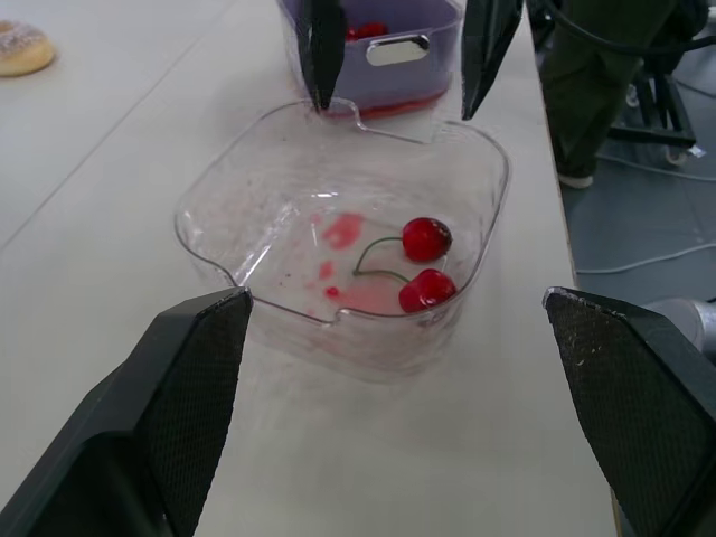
(1) Tell which is farther away: the surface at <312, 426> or the surface at <72, 304>.
Solution: The surface at <72, 304>
(2) Which of the surface at <392, 505> and the surface at <279, 234> is the camera farther from?
Solution: The surface at <279, 234>
(3) Looking at this photo, what's the depth of the surface at <413, 246>?
Solution: 0.274 m
(4) From this vantage point, how far off is the surface at <604, 354>?
Solution: 0.078 m
(5) Tell me how far into the scene the surface at <573, 303> sits, measured from the camera.
Solution: 0.091 m
(6) How far is the surface at <573, 303> located from the surface at <392, 505>?
Solution: 0.135 m
